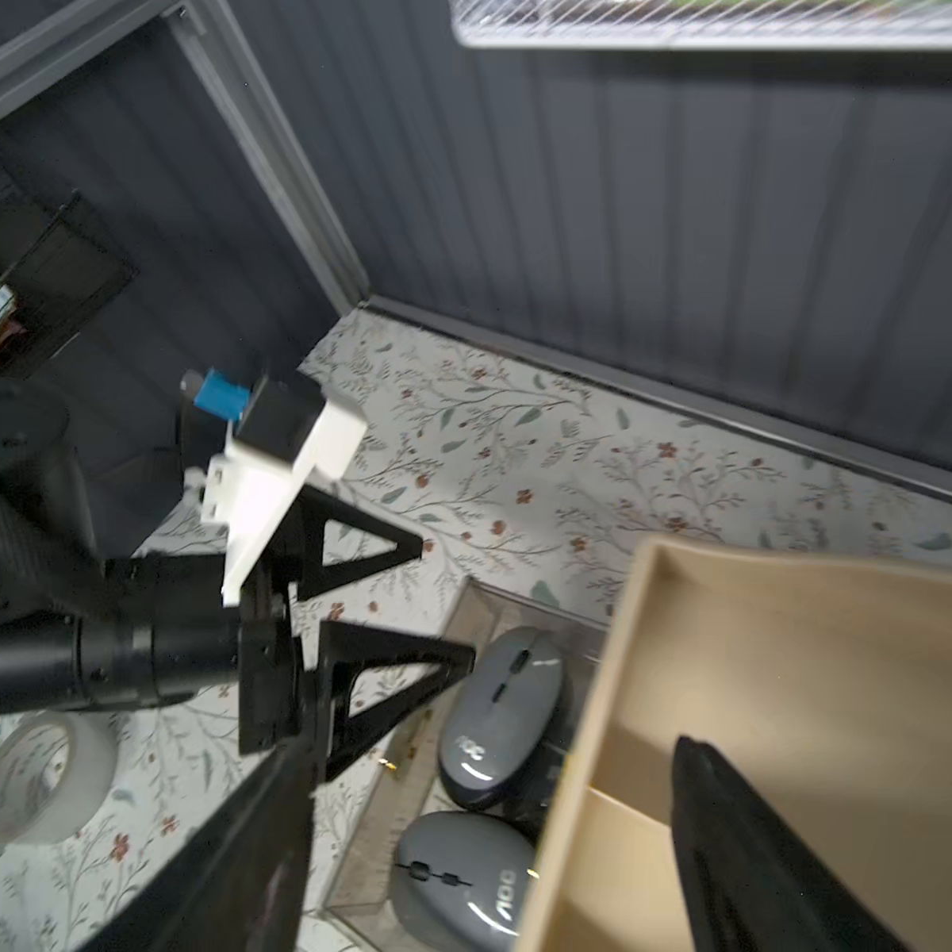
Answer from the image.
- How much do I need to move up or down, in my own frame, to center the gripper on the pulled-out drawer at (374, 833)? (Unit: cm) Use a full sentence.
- In the tool frame, the up-or-down offset from the tool line to the pulled-out drawer at (374, 833) is 22.6 centimetres down.
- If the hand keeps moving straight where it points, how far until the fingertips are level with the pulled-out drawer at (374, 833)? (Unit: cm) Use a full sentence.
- In the pointing direction, the distance still to close between the jaws and the pulled-out drawer at (374, 833) is 12.4 centimetres.
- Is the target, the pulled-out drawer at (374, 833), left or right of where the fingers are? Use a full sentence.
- To reach the pulled-out drawer at (374, 833), the hand has to go left.
